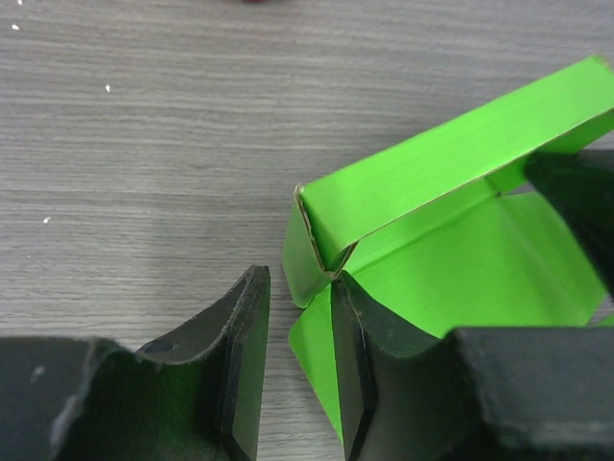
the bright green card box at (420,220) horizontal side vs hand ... right
